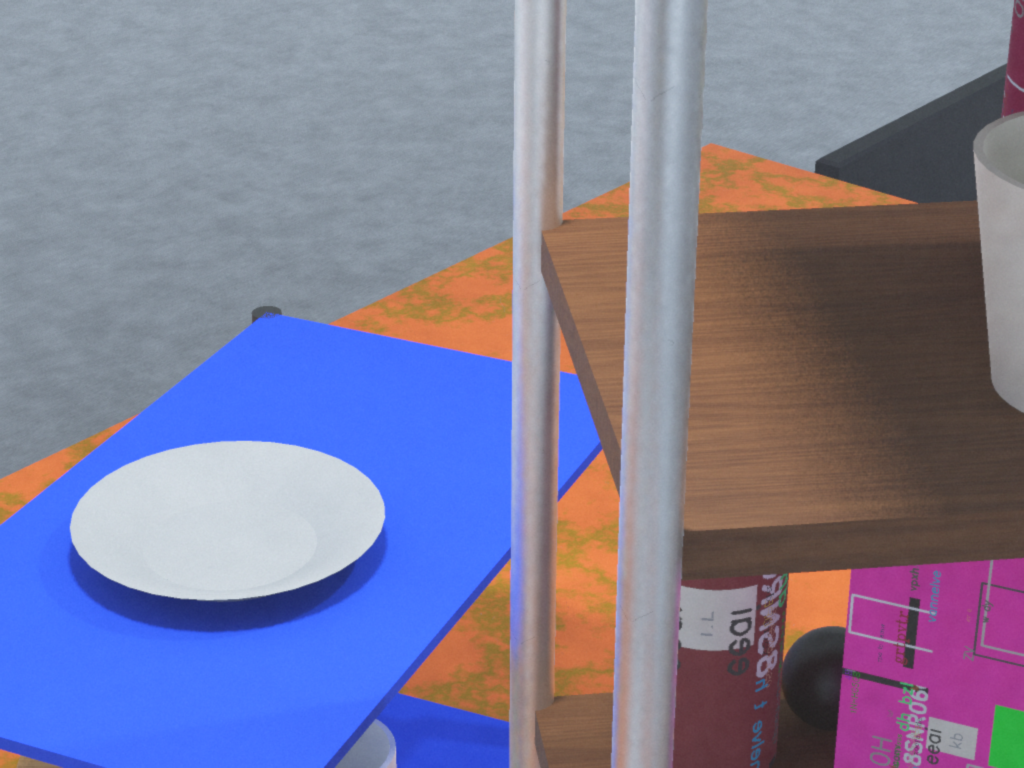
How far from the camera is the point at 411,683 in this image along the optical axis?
1.389m

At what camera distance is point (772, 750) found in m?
0.915

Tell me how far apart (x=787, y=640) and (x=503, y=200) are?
9.414ft

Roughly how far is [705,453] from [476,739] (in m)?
0.649

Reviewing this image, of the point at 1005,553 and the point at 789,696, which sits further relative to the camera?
the point at 789,696

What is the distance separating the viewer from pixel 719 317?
31.38 inches

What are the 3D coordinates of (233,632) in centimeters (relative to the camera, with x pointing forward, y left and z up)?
(100.1, 12.1, -10.8)

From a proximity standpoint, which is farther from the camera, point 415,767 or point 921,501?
point 415,767

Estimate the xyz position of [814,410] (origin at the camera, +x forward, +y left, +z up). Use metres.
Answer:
(0.736, -0.096, -0.008)

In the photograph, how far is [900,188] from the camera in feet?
8.924

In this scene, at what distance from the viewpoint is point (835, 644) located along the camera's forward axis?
932 mm

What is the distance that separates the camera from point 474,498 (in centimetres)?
110.6

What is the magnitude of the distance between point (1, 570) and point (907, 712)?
17.01 inches

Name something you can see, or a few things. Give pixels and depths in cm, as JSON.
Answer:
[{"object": "plate", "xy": [227, 520], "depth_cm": 107.8}]

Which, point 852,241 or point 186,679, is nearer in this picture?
point 852,241

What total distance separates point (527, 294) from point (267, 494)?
265 millimetres

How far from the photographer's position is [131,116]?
182.26 inches

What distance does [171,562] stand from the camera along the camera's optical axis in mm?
1045
